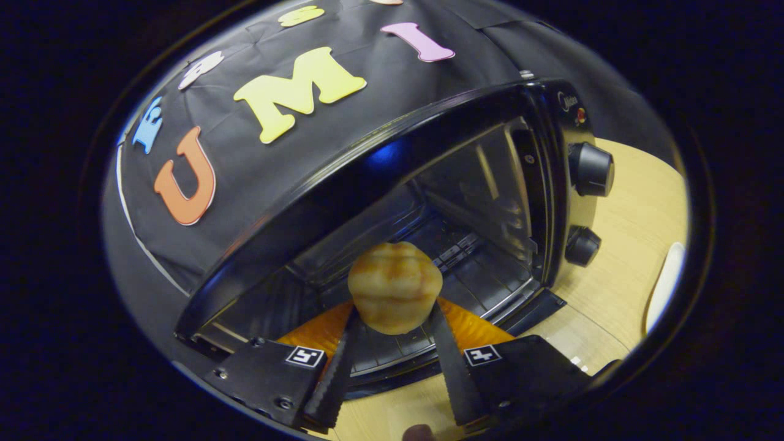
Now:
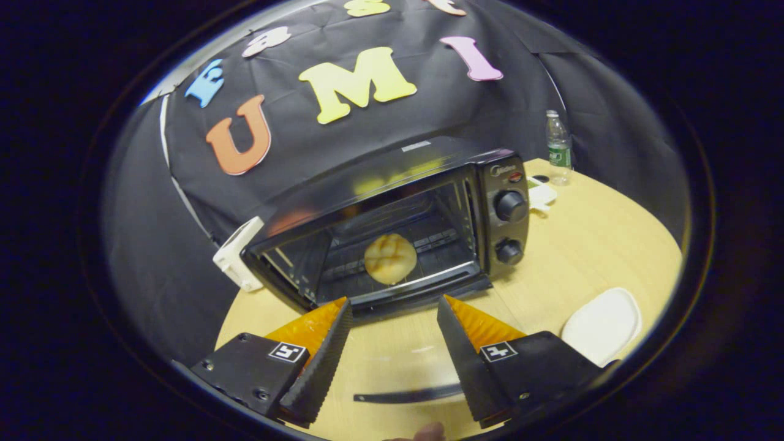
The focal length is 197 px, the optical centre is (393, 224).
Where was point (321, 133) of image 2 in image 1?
[268, 154]
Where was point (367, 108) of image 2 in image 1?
[314, 114]
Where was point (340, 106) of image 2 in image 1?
[283, 119]
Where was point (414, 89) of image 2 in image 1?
[363, 83]
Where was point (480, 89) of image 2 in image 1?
[435, 70]
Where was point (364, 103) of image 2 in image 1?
[309, 109]
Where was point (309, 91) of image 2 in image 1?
[246, 110]
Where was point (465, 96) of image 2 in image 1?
[421, 80]
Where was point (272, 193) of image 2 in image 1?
[232, 238]
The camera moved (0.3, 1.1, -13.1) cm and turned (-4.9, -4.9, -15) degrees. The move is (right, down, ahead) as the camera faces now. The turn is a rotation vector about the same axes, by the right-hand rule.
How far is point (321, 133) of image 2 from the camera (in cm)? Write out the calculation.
In image 1: (268, 154)
Lens distortion: too large to triangulate
Depth by eye ≈ 56.6 cm
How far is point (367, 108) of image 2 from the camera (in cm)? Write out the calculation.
In image 1: (314, 114)
Lens distortion: too large to triangulate
Depth by eye ≈ 54.7 cm
